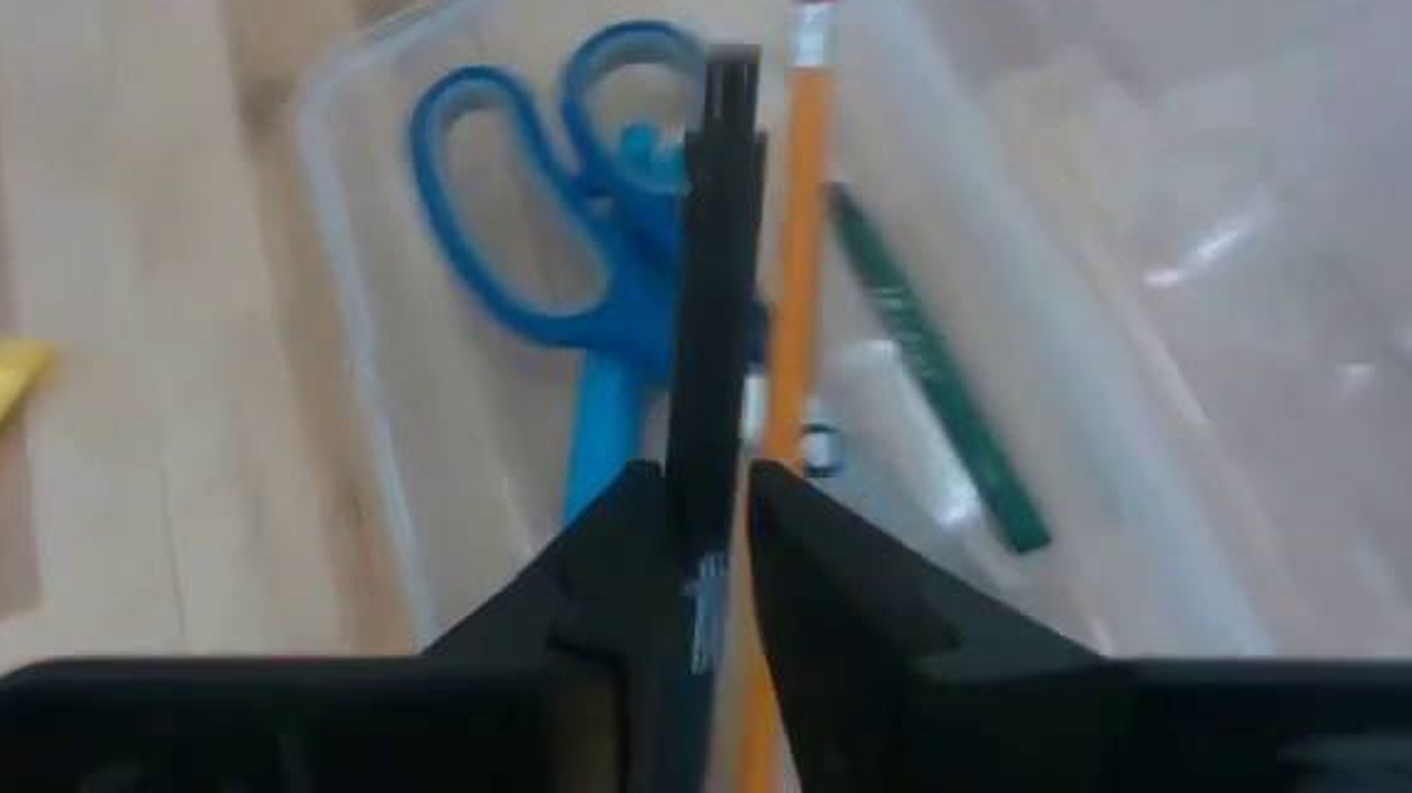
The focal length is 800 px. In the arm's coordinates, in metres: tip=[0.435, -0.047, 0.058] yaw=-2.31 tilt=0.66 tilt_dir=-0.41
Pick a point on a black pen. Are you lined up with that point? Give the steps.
Black pen: at (706, 277)
Going straight down, the gripper lands at: (707, 494)
Gap right in the image ≈ 0.003 m
Gap up in the image ≈ 0.025 m
Image right, in the arm's axes = (cos(yaw), sin(yaw)) = (cos(-2.31), sin(-2.31)) = (-0.674, -0.739)
Image up, in the arm's axes = (-sin(yaw), cos(yaw)) = (0.739, -0.674)
Move = gap right × image right + gap up × image up = 0.003 × (-0.674, -0.739) + 0.025 × (0.739, -0.674) = (0.016, -0.019) m
Goal = tip + move = (0.435, -0.047) + (0.016, -0.019) = (0.451, -0.066) m
Length of the move = √(0.016² + (-0.019)²) = 0.025 m
Lined up (within 0.02 m)? 0.025 ≥ 0.02, so no
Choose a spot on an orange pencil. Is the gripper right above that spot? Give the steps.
Orange pencil: at (799, 230)
Going straight down, the gripper lands at: (707, 494)
Gap right in the image ≈ 0.013 m
Gap up in the image ≈ 0.060 m
Image right, in the arm's axes = (cos(yaw), sin(yaw)) = (cos(-2.31), sin(-2.31)) = (-0.674, -0.739)
Image up, in the arm's axes = (-sin(yaw), cos(yaw)) = (0.739, -0.674)
Move = gap right × image right + gap up × image up = 0.013 × (-0.674, -0.739) + 0.060 × (0.739, -0.674) = (0.036, -0.050) m
Goal = tip + move = (0.435, -0.047) + (0.036, -0.050) = (0.471, -0.097) m
Length of the move = √(0.036² + (-0.050)²) = 0.062 m
Lined up (within 0.02 m)? 0.062 ≥ 0.02, so no
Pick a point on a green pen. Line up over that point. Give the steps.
Green pen: at (942, 405)
Going straight down, the gripper lands at: (707, 494)
Gap right in the image ≈ 0.040 m
Gap up in the image ≈ 0.024 m
Image right, in the arm's axes = (cos(yaw), sin(yaw)) = (cos(-2.31), sin(-2.31)) = (-0.674, -0.739)
Image up, in the arm's axes = (-sin(yaw), cos(yaw)) = (0.739, -0.674)
Move = gap right × image right + gap up × image up = 0.040 × (-0.674, -0.739) + 0.024 × (0.739, -0.674) = (-0.009, -0.046) m
Goal = tip + move = (0.435, -0.047) + (-0.009, -0.046) = (0.426, -0.093) m
Length of the move = √((-0.009)² + (-0.046)²) = 0.047 m
Lined up before moving (within 0.02 m)? 0.047 ≥ 0.02, so no
